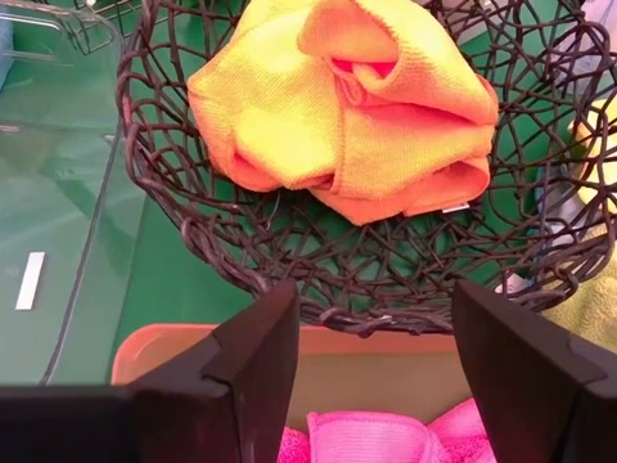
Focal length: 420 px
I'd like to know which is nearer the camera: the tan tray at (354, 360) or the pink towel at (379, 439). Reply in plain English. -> Weighing the tan tray at (354, 360) against the pink towel at (379, 439) for camera distance, the nearer is the pink towel.
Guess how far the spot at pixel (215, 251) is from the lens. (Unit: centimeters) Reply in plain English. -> The spot at pixel (215, 251) sits 19.1 centimeters from the camera.
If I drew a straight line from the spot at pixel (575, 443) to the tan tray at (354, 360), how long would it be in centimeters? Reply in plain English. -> The distance separating the spot at pixel (575, 443) and the tan tray at (354, 360) is roughly 23.4 centimeters.
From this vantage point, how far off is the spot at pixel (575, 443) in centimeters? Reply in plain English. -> The distance from the camera to the spot at pixel (575, 443) is 5.9 centimeters.
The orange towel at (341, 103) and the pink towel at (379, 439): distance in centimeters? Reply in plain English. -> Measured point to point, the orange towel at (341, 103) and the pink towel at (379, 439) are 20.5 centimeters apart.
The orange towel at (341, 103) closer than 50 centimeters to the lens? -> yes
